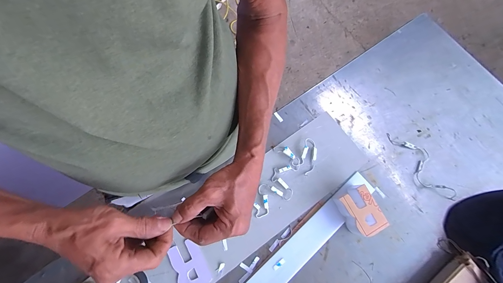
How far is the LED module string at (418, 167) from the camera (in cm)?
50.0
